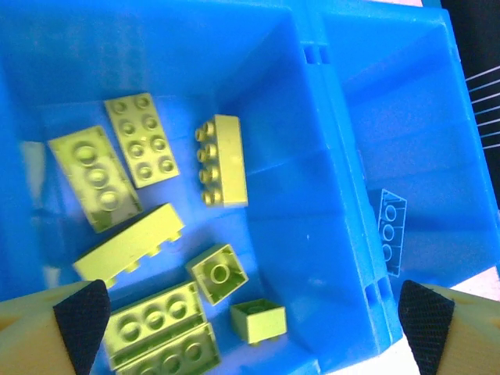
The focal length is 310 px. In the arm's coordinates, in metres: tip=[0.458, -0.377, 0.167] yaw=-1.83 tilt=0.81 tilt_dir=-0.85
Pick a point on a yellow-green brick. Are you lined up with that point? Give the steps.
Yellow-green brick: pixel (259, 319)
Where the gripper would land if lowered vertically: (154, 266)
Error right in the image ≈ 0.069 m
Error up in the image ≈ -0.038 m
Image right, in the arm's axes = (cos(yaw), sin(yaw)) = (cos(-1.83), sin(-1.83)) = (-0.256, -0.967)
Image up, in the arm's axes = (-sin(yaw), cos(yaw)) = (0.967, -0.256)
Move = error right × image right + error up × image up = 0.069 × (-0.256, -0.967) + (-0.038) × (0.967, -0.256) = (-0.054, -0.057) m
Target = tip + move = (0.458, -0.377) + (-0.054, -0.057) = (0.404, -0.434) m
Length of the move = √((-0.054)² + (-0.057)²) = 0.079 m
Lined up (within 0.02 m)? 0.079 ≥ 0.02, so no
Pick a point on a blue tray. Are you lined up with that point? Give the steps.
Blue tray: pixel (326, 74)
Where the gripper would land if lowered vertically: (154, 266)
Error right in the image ≈ 0.064 m
Error up in the image ≈ 0.109 m
Image right, in the arm's axes = (cos(yaw), sin(yaw)) = (cos(-1.83), sin(-1.83)) = (-0.256, -0.967)
Image up, in the arm's axes = (-sin(yaw), cos(yaw)) = (0.967, -0.256)
Move = error right × image right + error up × image up = 0.064 × (-0.256, -0.967) + 0.109 × (0.967, -0.256) = (0.089, -0.090) m
Target = tip + move = (0.458, -0.377) + (0.089, -0.090) = (0.547, -0.467) m
Length of the move = √(0.089² + (-0.090)²) = 0.127 m
Lined up (within 0.02 m)? 0.127 ≥ 0.02, so no
